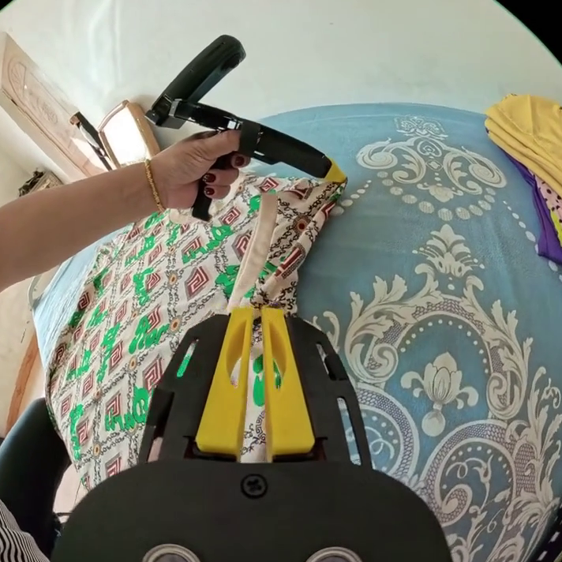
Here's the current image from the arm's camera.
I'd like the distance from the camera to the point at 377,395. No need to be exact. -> 15 centimetres
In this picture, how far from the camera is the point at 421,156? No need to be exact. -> 31 centimetres
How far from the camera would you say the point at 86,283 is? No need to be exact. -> 45 centimetres
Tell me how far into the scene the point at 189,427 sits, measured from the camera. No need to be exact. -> 5 centimetres
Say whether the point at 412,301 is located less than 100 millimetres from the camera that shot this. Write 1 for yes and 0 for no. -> 0
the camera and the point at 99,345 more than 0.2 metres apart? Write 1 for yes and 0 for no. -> 1
